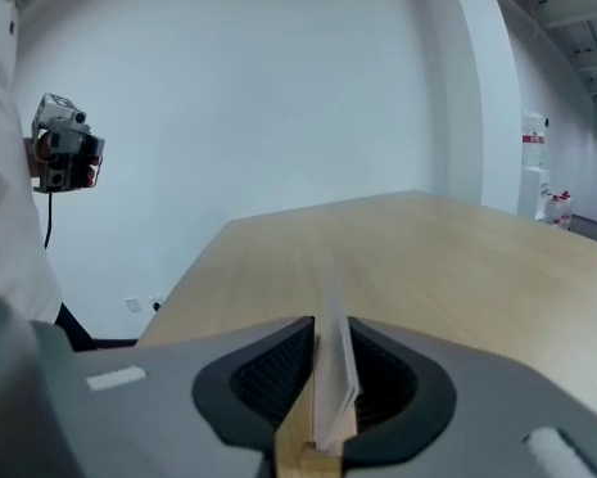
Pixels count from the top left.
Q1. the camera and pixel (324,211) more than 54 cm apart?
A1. Yes

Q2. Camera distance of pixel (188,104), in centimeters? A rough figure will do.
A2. Around 71 cm

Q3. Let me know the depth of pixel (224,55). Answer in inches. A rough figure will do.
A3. Around 25 in

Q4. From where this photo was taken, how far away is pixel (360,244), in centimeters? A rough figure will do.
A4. Around 44 cm

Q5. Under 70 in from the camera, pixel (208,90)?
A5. Yes

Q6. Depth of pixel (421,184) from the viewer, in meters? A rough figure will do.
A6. Around 0.95 m

